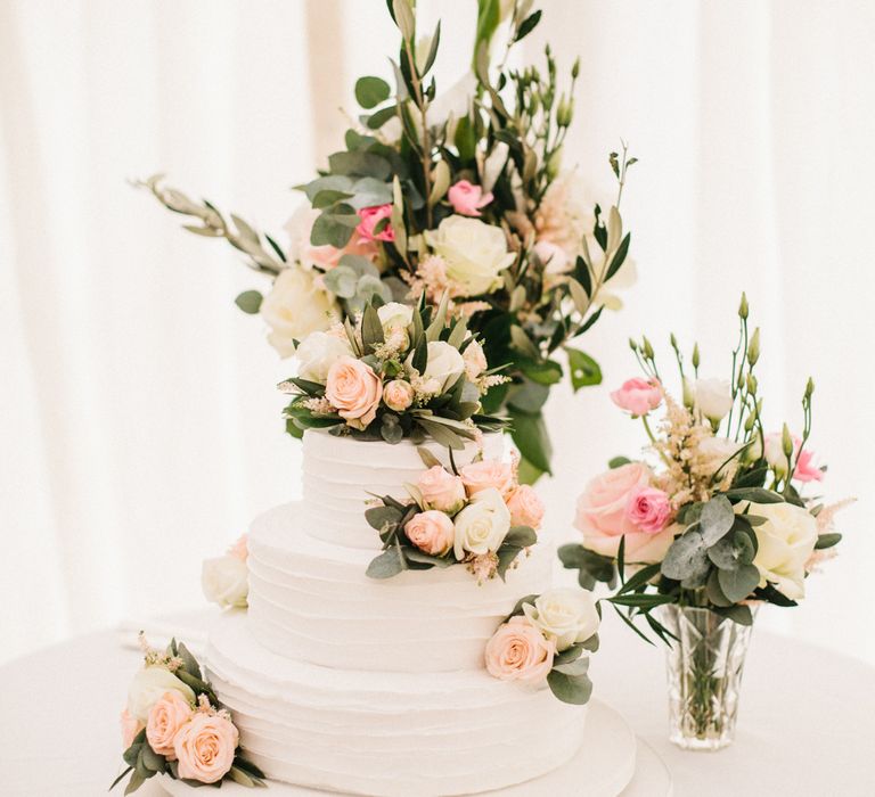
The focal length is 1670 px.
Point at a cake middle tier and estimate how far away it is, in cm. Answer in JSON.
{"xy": [373, 610], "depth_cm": 120.1}
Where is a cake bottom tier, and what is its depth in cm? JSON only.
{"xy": [384, 722], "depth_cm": 118.1}
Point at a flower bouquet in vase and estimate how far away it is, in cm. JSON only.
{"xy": [703, 528], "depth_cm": 125.1}
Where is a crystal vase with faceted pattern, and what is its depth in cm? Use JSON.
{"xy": [704, 675], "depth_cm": 133.0}
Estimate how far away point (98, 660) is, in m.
1.592
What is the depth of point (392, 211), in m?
1.412
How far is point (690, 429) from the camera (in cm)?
128.7
